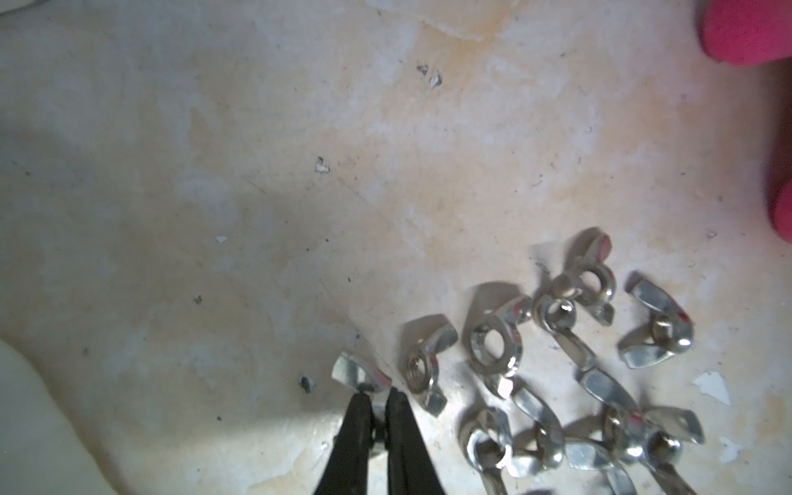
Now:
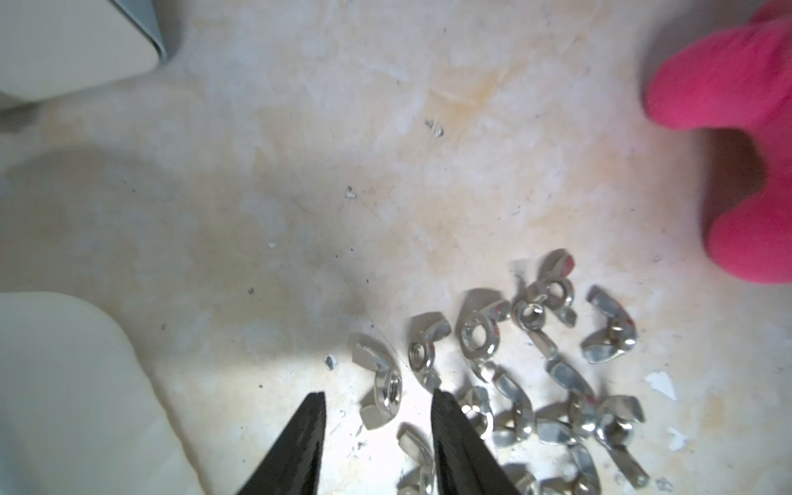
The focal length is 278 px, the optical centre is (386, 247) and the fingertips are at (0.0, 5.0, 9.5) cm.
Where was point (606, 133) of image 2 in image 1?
[651, 75]
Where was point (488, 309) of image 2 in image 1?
[504, 310]
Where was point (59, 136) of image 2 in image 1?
out of view
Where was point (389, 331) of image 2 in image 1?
[379, 341]
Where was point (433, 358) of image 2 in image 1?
[436, 375]
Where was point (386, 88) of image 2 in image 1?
[364, 21]
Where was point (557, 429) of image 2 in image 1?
[591, 451]
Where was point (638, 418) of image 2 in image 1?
[696, 438]
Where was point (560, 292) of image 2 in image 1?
[597, 284]
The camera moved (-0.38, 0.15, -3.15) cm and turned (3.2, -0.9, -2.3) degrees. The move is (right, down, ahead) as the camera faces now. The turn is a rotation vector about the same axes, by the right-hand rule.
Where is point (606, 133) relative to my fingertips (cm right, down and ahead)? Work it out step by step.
Match in image 1: (651, 75)
Lens distortion: small
With the camera's turn undone = (651, 75) rotated by (-3.2, 0.9, 2.3) degrees = (657, 104)
Disparity in x = 657 - 606 = 51 px
Pixels from centre = 657 - 386 = 271 px
Depth = (focal length × move right - pixels from centre × move ahead) / disparity = (278 × (-0.38) - 271 × (-3.15)) / 51 = (-105.64 - (-853.65)) / 51 = 748.01 / 51 = 14.7 cm
Right of the camera ≈ 11.7 cm
Down from the camera ≈ -5.7 cm
From the fingertips = (right, down, depth) - fingertips = (11.7, -5.7, 14.7) - (0.0, 5.0, 9.5) = (11.7, -10.7, 5.2) cm
Would the fingertips close on that exact spot? no
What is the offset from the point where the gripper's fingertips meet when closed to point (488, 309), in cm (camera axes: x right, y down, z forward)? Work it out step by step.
Match in image 1: (504, 310)
Lens distortion: small
With the camera's turn undone = (504, 310) rotated by (-3.2, 0.9, 2.3) degrees = (508, 332)
Disparity in y = 332 - 309 = 23 px
Pixels from centre = 332 - 247 = 85 px
Depth = (focal length × move down - pixels from centre × move ahead) / disparity = (278 × 0.15 - 85 × (-3.15)) / 23 = (41.7 - (-267.75)) / 23 = 309.45 / 23 = 13.5 cm
Right of the camera ≈ 5.0 cm
Down from the camera ≈ 2.8 cm
From the fingertips = (right, down, depth) - fingertips = (5.0, 2.8, 13.5) - (0.0, 5.0, 9.5) = (5.0, -2.2, 4.0) cm
Would the fingertips close on that exact spot? no
